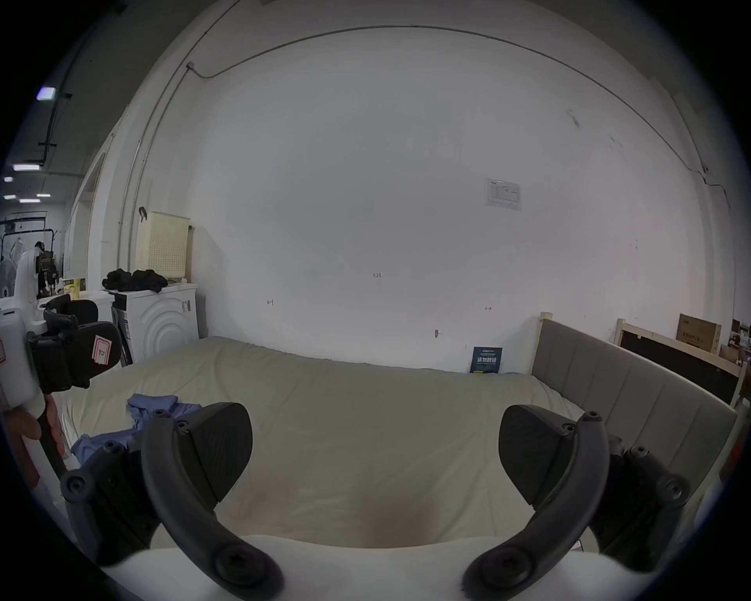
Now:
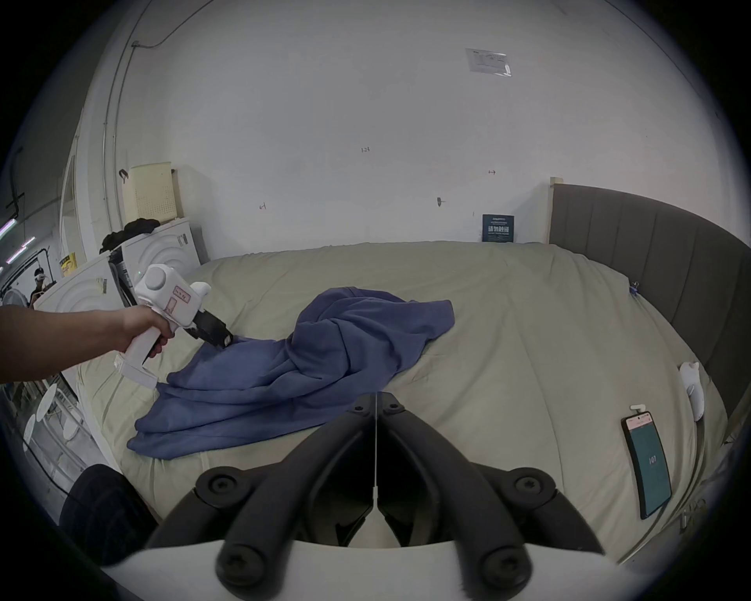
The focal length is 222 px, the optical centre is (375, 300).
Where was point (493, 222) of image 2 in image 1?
[482, 354]
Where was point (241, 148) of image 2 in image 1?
[259, 237]
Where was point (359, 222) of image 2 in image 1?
[360, 341]
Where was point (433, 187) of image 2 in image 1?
[433, 319]
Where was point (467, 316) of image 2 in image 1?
[449, 475]
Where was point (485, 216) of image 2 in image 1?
[476, 348]
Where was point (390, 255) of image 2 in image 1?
[387, 390]
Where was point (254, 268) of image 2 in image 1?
[257, 374]
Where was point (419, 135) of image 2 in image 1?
[428, 268]
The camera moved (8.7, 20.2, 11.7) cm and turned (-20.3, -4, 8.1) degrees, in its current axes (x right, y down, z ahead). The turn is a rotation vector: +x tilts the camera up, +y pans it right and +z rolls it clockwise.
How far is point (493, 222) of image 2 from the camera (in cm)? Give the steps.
Same point in image 1: (482, 354)
Lens distortion: too large to triangulate
Estimated depth: about 98.2 cm
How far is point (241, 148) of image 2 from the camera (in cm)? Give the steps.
Same point in image 1: (259, 237)
Lens distortion: too large to triangulate
Estimated depth: about 96.3 cm
